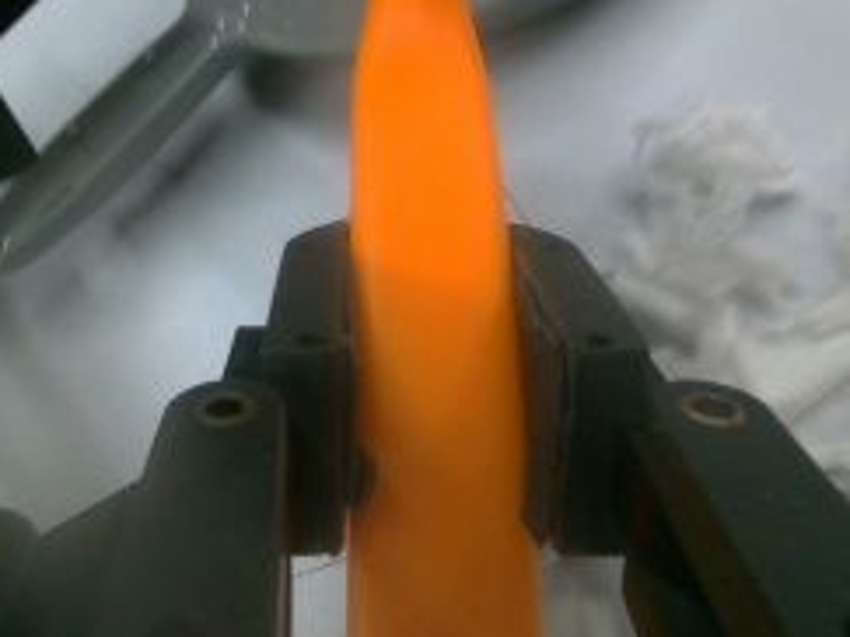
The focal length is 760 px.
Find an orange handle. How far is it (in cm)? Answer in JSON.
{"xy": [445, 586], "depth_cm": 7.6}
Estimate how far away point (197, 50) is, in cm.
23.4
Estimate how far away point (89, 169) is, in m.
0.230
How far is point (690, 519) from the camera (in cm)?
5.9
